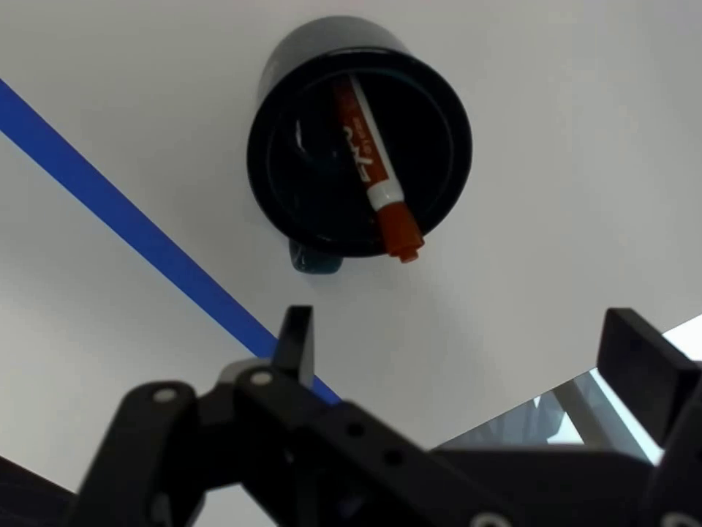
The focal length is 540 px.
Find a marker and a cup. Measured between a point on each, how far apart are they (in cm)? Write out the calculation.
Marker: at (365, 150), depth ≈ 26.0 cm
Cup: at (336, 35), depth ≈ 24.0 cm
Offset in the image plane ≈ 4.9 cm
Depth offset = 26.0 − 24.0 = 2.0 cm
Distance = √(offset in the image plane² + depth offset²) = √(4.9² + 2.0²) = 5.3 cm
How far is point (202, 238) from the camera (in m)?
0.356
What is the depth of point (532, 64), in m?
0.317
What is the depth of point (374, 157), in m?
0.258
